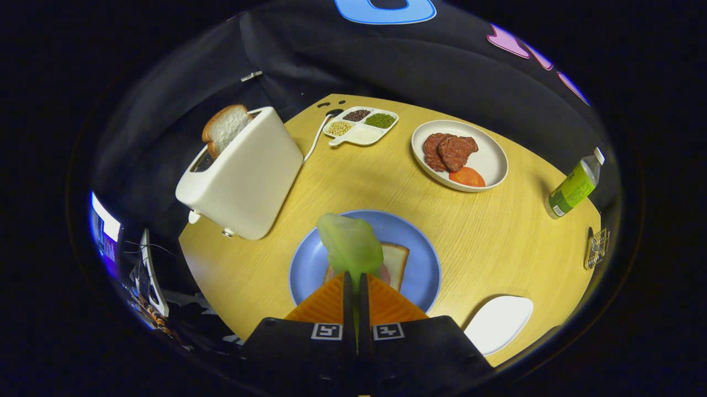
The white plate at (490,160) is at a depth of 0.295 m.
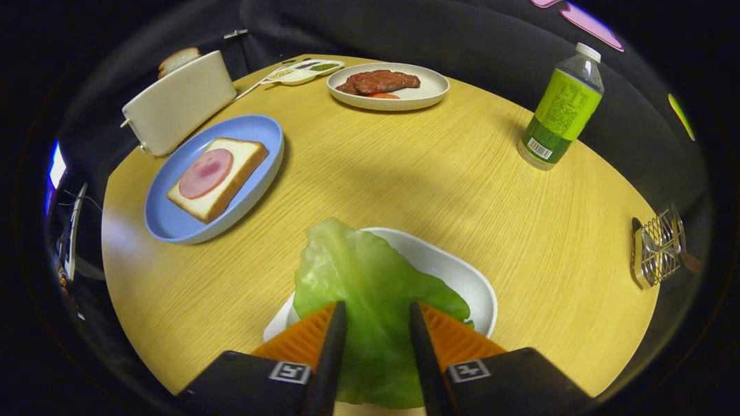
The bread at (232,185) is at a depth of 0.204 m.
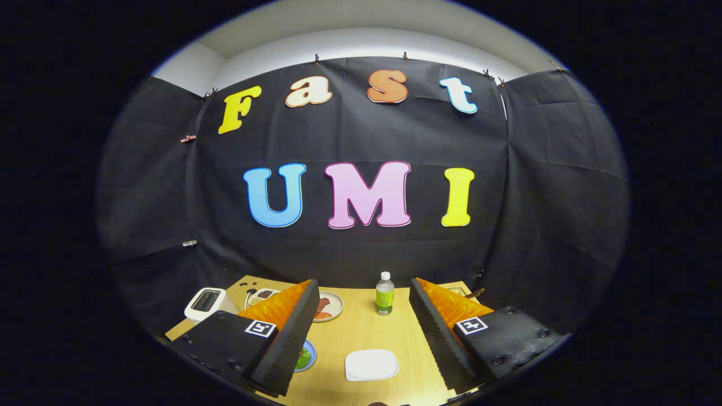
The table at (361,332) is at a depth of 0.493 m.
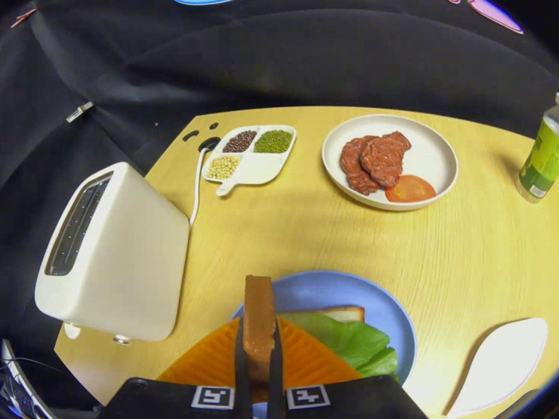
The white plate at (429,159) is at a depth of 0.330 m.
